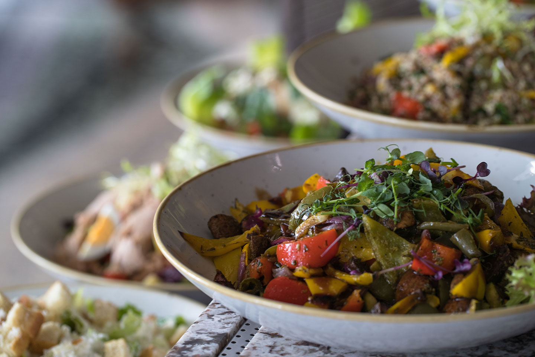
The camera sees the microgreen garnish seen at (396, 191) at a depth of 43.5 centimetres.
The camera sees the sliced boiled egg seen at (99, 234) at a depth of 78.3 centimetres.
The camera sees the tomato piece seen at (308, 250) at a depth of 43.0 centimetres.
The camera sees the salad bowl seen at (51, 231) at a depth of 81.4 centimetres.
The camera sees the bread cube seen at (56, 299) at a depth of 57.9 centimetres.
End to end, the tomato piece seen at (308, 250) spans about 3.4 centimetres.
